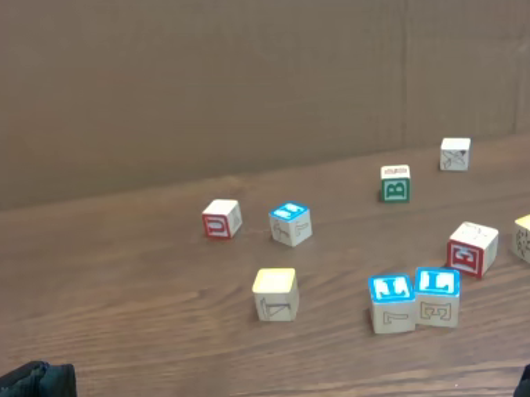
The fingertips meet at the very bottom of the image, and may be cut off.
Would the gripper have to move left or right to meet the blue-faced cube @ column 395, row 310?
right

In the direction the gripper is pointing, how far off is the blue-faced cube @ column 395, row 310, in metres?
0.185 m

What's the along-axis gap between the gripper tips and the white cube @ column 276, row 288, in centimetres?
21.5 cm

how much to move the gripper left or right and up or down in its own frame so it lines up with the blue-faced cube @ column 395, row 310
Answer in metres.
0.083 m right and 0.116 m down

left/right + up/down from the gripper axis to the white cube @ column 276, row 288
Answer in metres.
0.001 m right and 0.118 m down

